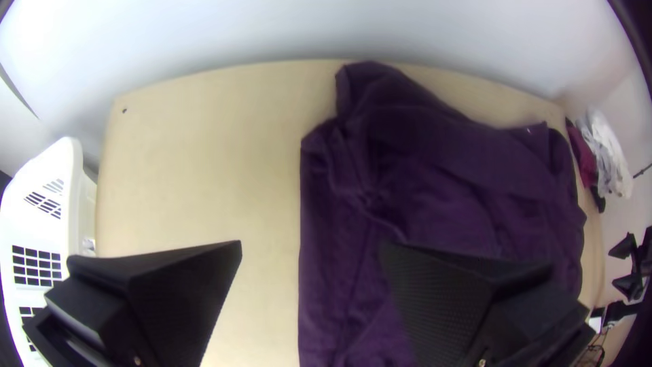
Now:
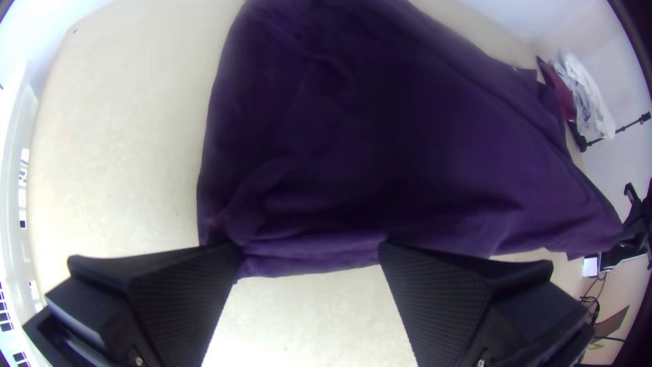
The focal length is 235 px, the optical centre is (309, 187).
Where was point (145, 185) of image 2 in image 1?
[244, 322]
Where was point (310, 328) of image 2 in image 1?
out of view
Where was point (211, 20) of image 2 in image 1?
[286, 157]
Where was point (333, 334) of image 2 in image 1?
out of view
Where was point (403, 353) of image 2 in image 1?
out of view
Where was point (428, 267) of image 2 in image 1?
on the gripper
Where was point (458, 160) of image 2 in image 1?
hidden
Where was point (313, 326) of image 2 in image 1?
out of view
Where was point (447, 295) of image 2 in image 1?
on the gripper
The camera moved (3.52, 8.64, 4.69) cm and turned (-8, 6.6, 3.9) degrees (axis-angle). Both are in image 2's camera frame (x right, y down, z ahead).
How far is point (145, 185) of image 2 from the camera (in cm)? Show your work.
Match in image 1: (244, 322)
Lens distortion: too large to triangulate
Depth ≈ 11.3 cm
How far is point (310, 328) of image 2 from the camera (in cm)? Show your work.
Match in image 1: out of view, so can't triangulate
Depth ≈ 11.7 cm
